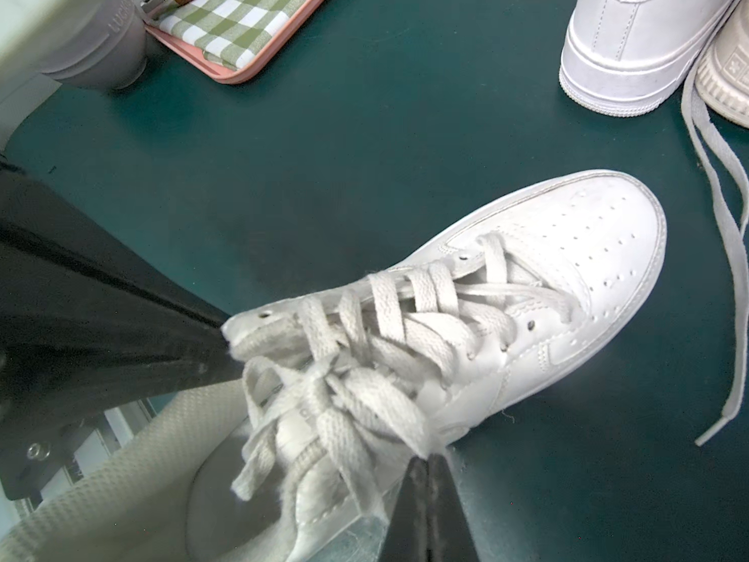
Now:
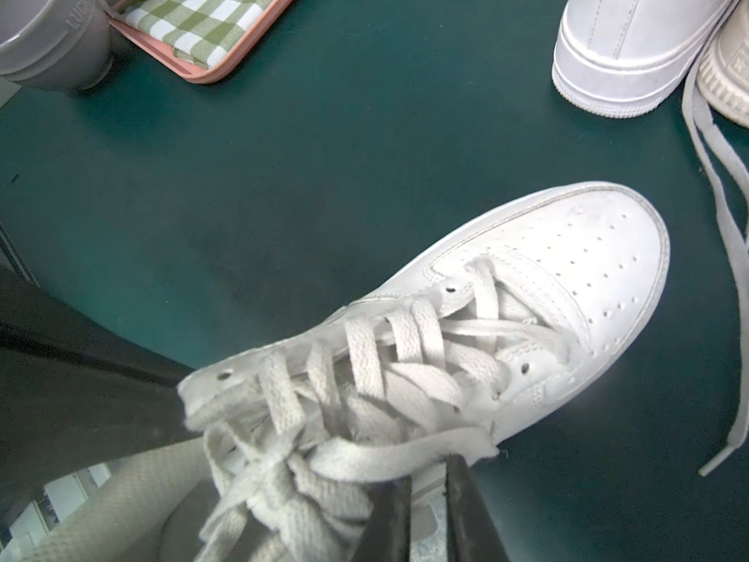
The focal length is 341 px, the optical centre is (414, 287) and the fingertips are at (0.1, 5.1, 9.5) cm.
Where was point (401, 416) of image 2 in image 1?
[420, 356]
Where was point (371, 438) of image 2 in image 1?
[395, 370]
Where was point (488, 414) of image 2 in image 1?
[497, 364]
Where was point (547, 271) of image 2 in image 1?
[552, 245]
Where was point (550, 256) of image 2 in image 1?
[555, 232]
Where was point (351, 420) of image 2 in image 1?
[376, 357]
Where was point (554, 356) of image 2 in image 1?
[558, 315]
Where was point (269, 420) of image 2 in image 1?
[306, 353]
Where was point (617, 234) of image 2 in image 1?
[617, 214]
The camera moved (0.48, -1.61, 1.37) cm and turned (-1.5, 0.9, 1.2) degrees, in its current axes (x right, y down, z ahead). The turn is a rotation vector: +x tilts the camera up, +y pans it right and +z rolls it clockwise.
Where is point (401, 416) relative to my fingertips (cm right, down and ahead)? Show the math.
Same point in image 1: (420, 356)
Lens distortion: small
Without the rotation = (420, 356) rotated by (1.5, -0.9, -1.2) degrees = (416, 347)
Shift in y = 347 - 416 = -69 px
Pixels from centre = 347 - 287 = 60 px
Depth = (focal length × move down - pixels from centre × move ahead) / shift = (341 × (-1.61) - 60 × 1.37) / (-69) = (-549.01 - 82.2) / (-69) = -631.21 / (-69) = 9.1 cm
Right of the camera ≈ -0.4 cm
Down from the camera ≈ 3.2 cm
Offset = (right, down, depth) - fingertips = (-0.4, 3.2, 9.1) - (0.1, 5.1, 9.5) = (-0.5, -1.9, -0.4) cm
Between the fingers? maybe
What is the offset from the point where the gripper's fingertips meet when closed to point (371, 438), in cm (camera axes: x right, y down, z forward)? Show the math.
Same point in image 1: (395, 370)
Lens distortion: small
Without the rotation = (395, 370) rotated by (1.5, -0.9, -1.2) degrees = (391, 361)
Shift in y = 361 - 438 = -77 px
Pixels from centre = 361 - 287 = 74 px
Depth = (focal length × move down - pixels from centre × move ahead) / shift = (341 × (-1.61) - 74 × 1.37) / (-77) = (-549.01 - 101.38) / (-77) = -650.39 / (-77) = 8.4 cm
Right of the camera ≈ -1.1 cm
Down from the camera ≈ 3.5 cm
Offset = (right, down, depth) - fingertips = (-1.1, 3.5, 8.4) - (0.1, 5.1, 9.5) = (-1.2, -1.6, -1.1) cm
Between the fingers? no
